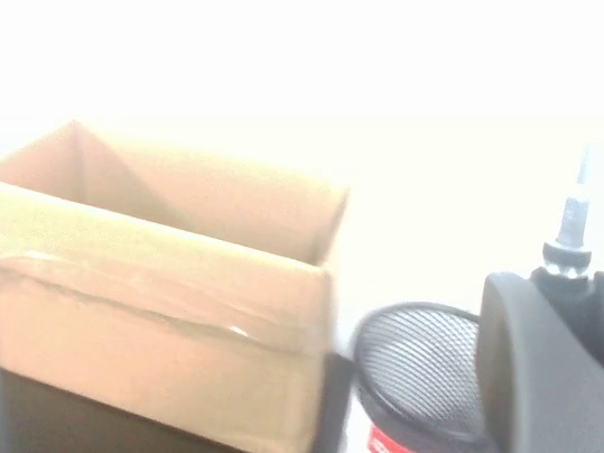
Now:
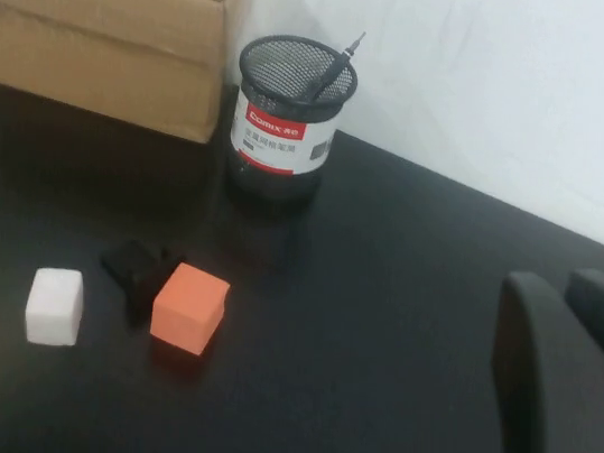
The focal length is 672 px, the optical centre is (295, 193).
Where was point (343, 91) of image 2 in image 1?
hidden
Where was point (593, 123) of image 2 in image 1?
out of view
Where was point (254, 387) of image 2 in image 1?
out of view
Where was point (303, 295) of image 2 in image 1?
out of view
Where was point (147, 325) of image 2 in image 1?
out of view
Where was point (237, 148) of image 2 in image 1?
out of view
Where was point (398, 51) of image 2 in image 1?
hidden
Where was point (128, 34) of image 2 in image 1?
[186, 310]
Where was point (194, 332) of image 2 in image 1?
out of view
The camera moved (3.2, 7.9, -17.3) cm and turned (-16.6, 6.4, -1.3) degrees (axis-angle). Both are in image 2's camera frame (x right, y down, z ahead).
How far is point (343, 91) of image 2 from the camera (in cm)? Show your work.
Same point in image 1: hidden, so can't triangulate
Estimated depth ≈ 51.6 cm
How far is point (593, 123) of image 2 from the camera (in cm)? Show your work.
Same point in image 1: out of view, so can't triangulate
Estimated depth ≈ 57.4 cm
